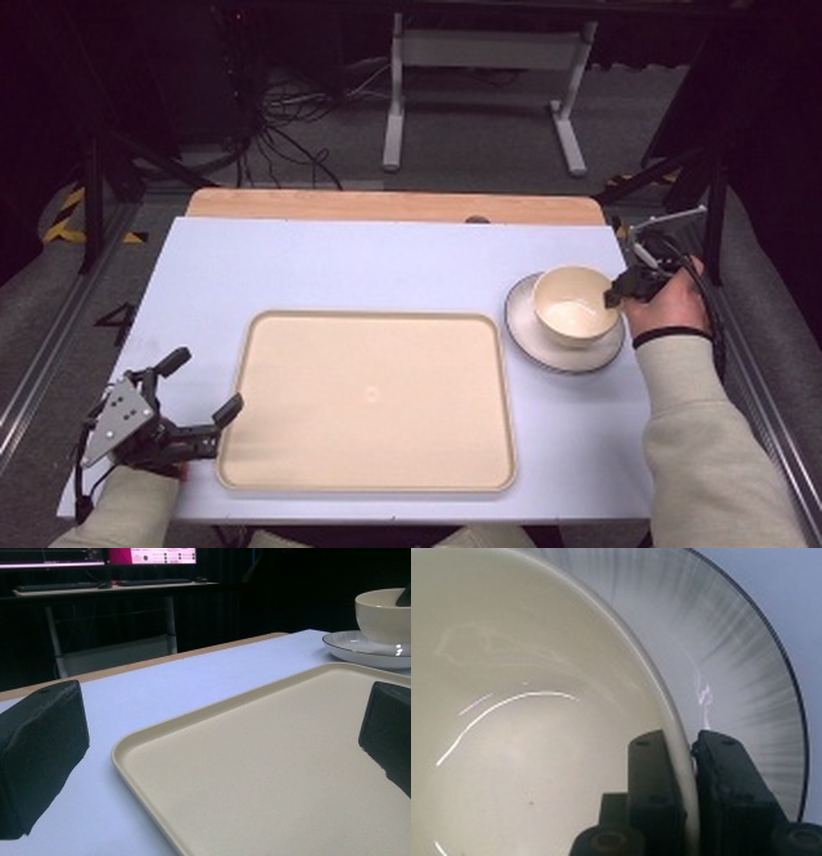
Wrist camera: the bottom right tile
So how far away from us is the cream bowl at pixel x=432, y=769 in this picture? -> 15.1 centimeters
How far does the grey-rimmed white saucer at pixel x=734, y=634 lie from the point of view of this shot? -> 16.7 centimeters
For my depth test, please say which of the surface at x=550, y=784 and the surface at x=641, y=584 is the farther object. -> the surface at x=641, y=584
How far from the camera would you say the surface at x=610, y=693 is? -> 13.5 centimeters
